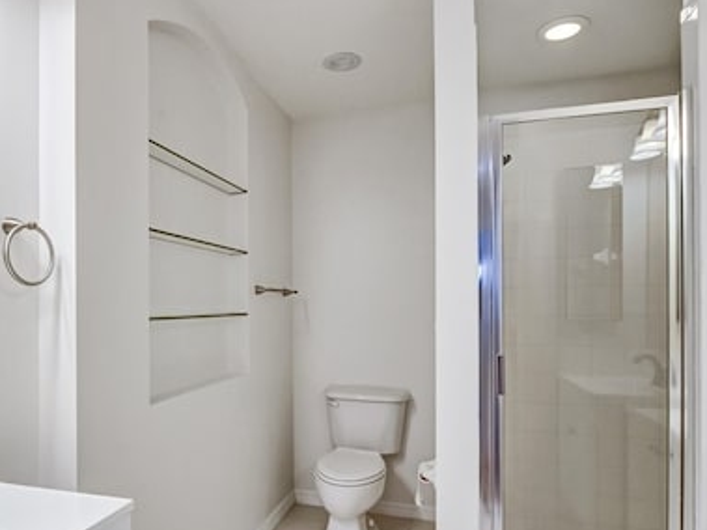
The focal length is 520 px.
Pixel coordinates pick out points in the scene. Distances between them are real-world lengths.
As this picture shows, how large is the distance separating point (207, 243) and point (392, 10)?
1.20m

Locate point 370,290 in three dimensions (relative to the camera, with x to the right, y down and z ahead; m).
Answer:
(0.08, 0.16, 3.14)

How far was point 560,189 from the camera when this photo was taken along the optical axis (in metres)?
1.95

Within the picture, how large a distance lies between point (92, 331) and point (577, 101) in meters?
2.66

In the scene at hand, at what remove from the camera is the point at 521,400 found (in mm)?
1920

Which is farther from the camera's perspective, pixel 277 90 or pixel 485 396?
pixel 277 90

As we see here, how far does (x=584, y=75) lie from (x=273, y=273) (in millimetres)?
1893

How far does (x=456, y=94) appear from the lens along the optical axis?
1778 millimetres

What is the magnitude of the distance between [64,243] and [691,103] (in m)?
1.87

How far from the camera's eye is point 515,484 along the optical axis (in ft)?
6.09

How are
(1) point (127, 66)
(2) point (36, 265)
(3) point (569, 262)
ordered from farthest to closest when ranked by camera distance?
1. (3) point (569, 262)
2. (1) point (127, 66)
3. (2) point (36, 265)

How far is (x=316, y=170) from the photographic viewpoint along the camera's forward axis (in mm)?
3258

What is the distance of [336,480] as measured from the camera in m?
2.36

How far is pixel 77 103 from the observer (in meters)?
1.36

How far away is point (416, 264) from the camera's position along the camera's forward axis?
10.2 ft

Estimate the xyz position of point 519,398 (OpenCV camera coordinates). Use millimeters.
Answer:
(574, 481, 1917)

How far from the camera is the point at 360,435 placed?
2.87m

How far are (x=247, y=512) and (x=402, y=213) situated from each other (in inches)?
72.9

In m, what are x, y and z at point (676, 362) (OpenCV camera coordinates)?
(1.00, 0.32, 1.78)

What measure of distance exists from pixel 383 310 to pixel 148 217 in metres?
1.71

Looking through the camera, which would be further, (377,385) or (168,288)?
(377,385)

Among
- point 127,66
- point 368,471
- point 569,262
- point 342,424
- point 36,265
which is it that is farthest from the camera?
point 342,424

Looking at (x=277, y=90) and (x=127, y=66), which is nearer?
(x=127, y=66)
